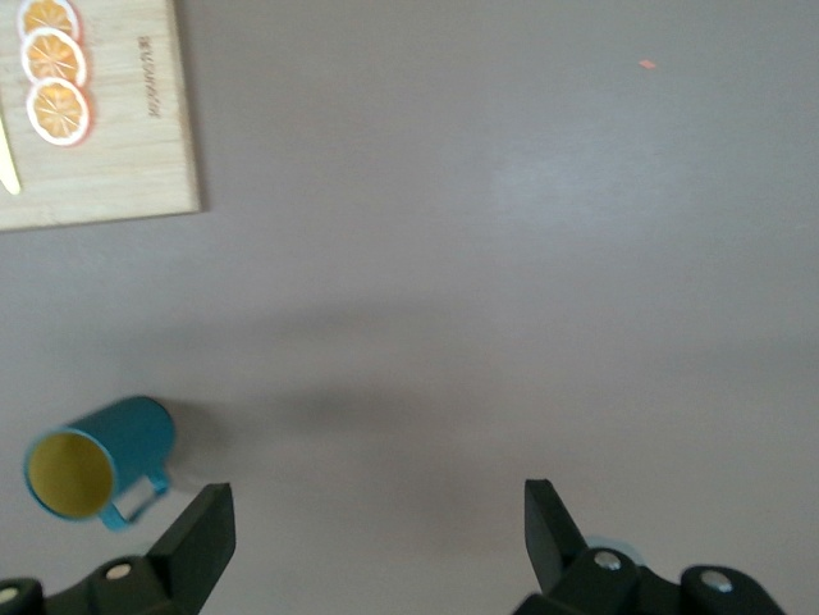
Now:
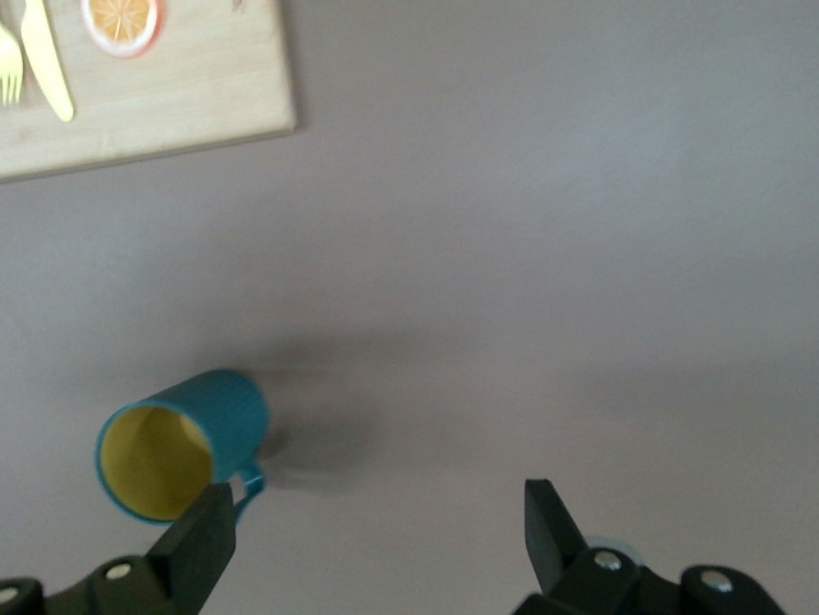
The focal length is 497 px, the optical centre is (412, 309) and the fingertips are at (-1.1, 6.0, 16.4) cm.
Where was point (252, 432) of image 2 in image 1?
[159, 446]
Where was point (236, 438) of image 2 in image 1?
[139, 454]
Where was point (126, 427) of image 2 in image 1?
[50, 447]
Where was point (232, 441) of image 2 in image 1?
[134, 457]
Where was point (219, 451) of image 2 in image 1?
[119, 467]
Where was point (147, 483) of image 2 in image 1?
[69, 491]
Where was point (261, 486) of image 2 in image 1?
[165, 487]
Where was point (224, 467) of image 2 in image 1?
[124, 477]
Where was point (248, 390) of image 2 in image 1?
[157, 411]
